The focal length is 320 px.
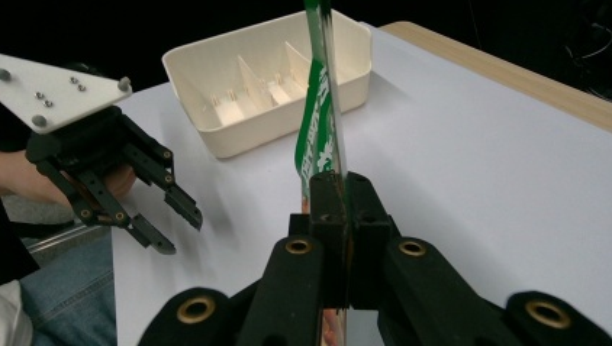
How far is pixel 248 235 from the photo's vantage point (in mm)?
294

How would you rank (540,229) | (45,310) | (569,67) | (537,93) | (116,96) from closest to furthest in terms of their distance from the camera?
(116,96) → (540,229) → (45,310) → (537,93) → (569,67)

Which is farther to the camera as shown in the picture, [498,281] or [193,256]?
[193,256]

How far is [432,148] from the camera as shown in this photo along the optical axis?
0.344 meters

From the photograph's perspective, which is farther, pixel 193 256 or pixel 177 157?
pixel 177 157

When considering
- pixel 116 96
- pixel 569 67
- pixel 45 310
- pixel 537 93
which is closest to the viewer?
pixel 116 96

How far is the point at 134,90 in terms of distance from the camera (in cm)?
105.2

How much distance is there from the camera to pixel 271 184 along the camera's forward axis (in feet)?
1.104

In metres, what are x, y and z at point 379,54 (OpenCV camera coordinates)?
(0.121, -0.197, 0.519)

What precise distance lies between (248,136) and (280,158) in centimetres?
4.4

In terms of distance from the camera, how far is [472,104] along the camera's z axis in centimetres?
39.2

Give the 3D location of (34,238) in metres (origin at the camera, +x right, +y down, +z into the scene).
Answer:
(-1.056, 0.253, 1.208)

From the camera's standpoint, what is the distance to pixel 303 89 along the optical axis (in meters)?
0.460

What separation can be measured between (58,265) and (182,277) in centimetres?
25.7

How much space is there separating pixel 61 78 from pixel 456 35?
1551mm

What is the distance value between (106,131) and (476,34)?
151.7 centimetres

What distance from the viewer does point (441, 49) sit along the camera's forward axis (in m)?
0.561

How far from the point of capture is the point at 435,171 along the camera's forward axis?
12.54 inches

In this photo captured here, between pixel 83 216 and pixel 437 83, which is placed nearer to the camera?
pixel 83 216

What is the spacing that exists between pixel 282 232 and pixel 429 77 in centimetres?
32.0

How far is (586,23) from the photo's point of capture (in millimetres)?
1276

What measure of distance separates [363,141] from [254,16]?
0.833m

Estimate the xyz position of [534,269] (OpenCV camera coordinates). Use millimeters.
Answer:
(172, 73, 235)
